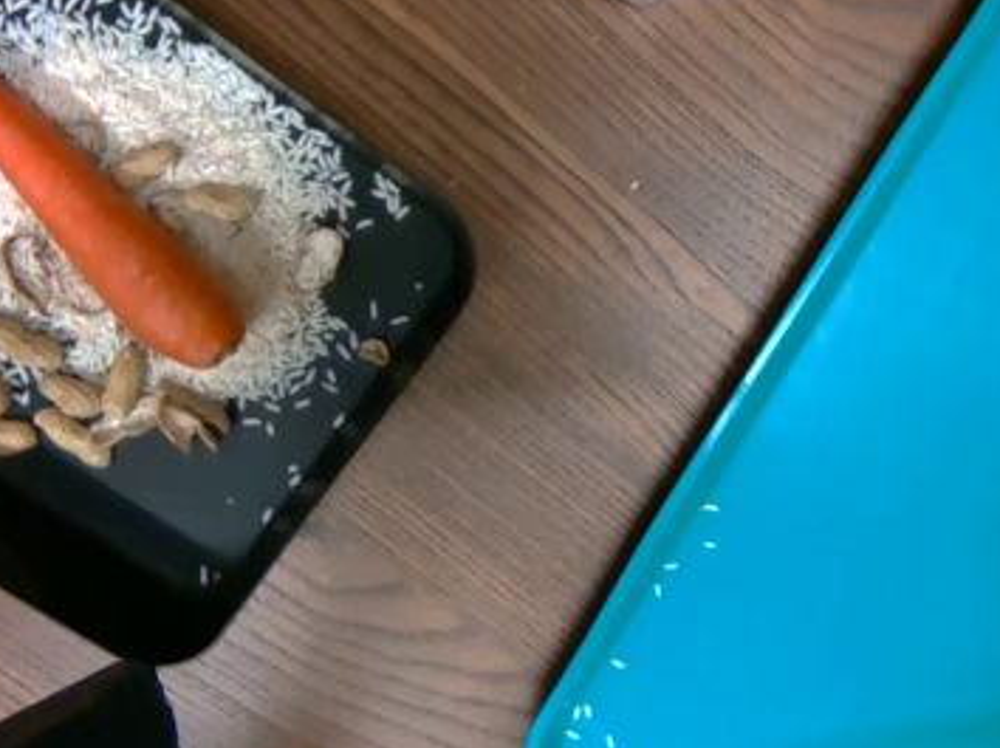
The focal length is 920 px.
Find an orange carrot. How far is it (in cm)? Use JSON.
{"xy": [72, 190], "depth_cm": 27.8}
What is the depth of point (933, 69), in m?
0.319
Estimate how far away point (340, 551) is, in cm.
33.9
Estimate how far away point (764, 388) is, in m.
0.334
